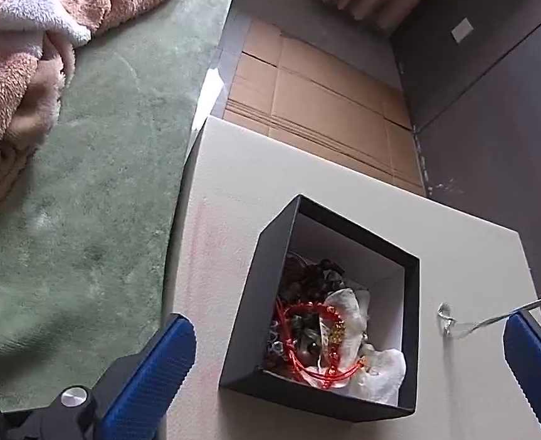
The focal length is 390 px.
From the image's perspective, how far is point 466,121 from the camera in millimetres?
1087

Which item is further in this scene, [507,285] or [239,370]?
[507,285]

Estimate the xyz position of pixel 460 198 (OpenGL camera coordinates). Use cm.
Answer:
(55.8, 6.2, -104.2)

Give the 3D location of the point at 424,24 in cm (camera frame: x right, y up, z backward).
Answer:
(64.2, 86.4, -144.0)

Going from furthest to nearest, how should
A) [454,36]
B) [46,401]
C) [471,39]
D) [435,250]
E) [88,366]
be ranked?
[454,36] → [471,39] → [435,250] → [88,366] → [46,401]

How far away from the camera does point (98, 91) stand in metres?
0.28

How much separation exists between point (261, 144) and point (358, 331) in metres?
0.18

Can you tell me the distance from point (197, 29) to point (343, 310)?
1.058 feet

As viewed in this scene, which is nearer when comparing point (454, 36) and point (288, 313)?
point (288, 313)

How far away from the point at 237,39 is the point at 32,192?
108.2cm

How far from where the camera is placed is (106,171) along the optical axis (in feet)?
0.83

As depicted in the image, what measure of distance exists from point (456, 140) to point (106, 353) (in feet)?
3.91

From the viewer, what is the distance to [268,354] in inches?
8.47

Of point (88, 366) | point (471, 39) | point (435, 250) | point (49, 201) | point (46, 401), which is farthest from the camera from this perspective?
point (471, 39)

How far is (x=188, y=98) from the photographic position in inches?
12.68

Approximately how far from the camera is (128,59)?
305mm

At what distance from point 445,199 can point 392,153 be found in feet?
0.78

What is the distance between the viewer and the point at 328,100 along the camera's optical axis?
1.21 m

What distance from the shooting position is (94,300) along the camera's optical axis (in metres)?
0.21

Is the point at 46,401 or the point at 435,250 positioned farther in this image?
the point at 435,250

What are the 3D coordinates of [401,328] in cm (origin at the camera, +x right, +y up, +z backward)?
(8.5, -7.3, -24.0)

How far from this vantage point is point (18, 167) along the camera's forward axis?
8.46 inches

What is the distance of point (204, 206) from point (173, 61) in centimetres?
15.4
